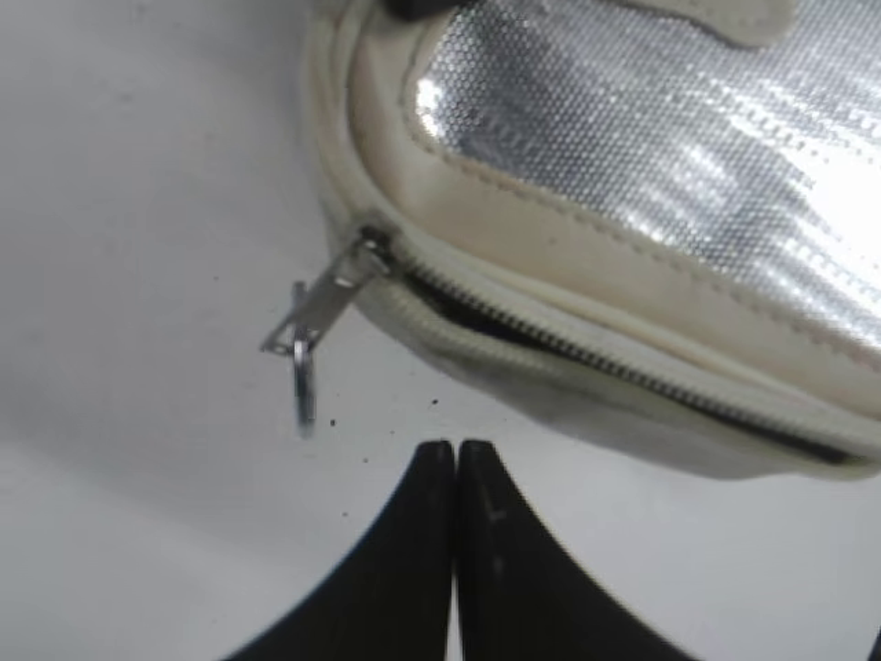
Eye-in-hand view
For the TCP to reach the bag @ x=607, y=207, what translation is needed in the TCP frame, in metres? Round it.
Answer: Right: 0.03 meters, up: 0.05 meters and forward: 0.01 meters
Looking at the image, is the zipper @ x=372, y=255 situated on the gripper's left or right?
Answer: Left
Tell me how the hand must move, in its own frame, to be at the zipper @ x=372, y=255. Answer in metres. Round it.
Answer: Left: 0.01 meters, up: 0.04 meters and forward: 0.01 meters
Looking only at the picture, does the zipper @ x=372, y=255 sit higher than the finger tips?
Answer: Yes
